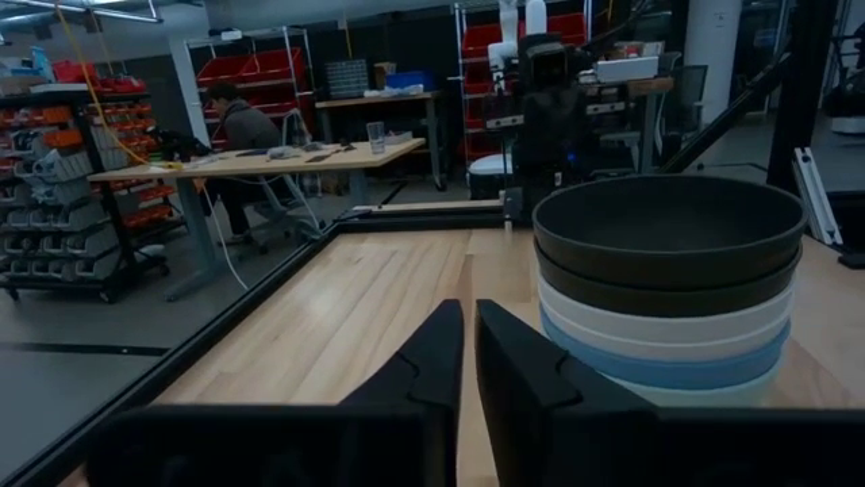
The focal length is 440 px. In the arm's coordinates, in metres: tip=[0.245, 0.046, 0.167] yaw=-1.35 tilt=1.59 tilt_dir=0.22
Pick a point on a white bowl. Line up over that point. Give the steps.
White bowl: at (644, 329)
Going straight down, the gripper lands: below the image
Error right in the image ~ 0.103 m
Error up in the image ~ 0.127 m
Image right, in the arm's axes = (cos(yaw), sin(yaw)) = (cos(-1.35), sin(-1.35)) = (0.219, -0.976)
Image up, in the arm's axes = (-sin(yaw), cos(yaw)) = (0.976, 0.219)
Move = error right * image right + error up * image up = 0.103 * (0.219, -0.976) + 0.127 * (0.976, 0.219) = (0.147, -0.073) m
Target = tip + move = (0.245, 0.046) + (0.147, -0.073) = (0.392, -0.027) m
Distance to move = sqrt(0.147**2 + (-0.073)**2) = 0.164 m
Lined up before moving (within 0.02 m)? 0.164 >= 0.02, so no
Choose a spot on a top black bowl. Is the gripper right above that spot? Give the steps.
Top black bowl: at (653, 232)
Going straight down, the gripper lands: below the image
Error right in the image ~ 0.154 m
Error up in the image ~ 0.230 m
Image right, in the arm's axes = (cos(yaw), sin(yaw)) = (cos(-1.35), sin(-1.35)) = (0.219, -0.976)
Image up, in the arm's axes = (-sin(yaw), cos(yaw)) = (0.976, 0.219)
Move = error right * image right + error up * image up = 0.154 * (0.219, -0.976) + 0.230 * (0.976, 0.219) = (0.258, -0.100) m
Target = tip + move = (0.245, 0.046) + (0.258, -0.100) = (0.503, -0.054) m
Distance to move = sqrt(0.258**2 + (-0.100)**2) = 0.277 m
Lined up (within 0.02 m)? 0.277 >= 0.02, so no
